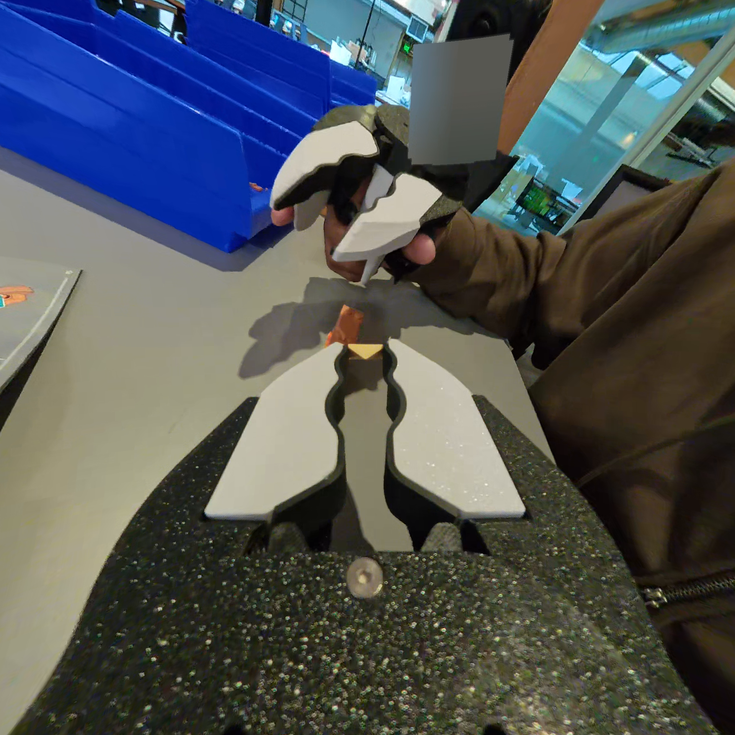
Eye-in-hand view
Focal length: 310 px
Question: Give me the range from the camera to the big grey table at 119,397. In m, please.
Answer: 0.165

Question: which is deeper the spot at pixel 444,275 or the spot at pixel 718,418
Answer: spot at pixel 444,275

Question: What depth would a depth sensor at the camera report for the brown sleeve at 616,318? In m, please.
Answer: 0.281

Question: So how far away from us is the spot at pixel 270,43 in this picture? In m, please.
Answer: 0.493

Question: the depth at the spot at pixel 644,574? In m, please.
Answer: 0.212

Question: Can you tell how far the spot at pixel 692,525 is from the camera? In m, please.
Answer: 0.199

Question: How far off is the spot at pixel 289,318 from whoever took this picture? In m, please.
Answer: 0.266

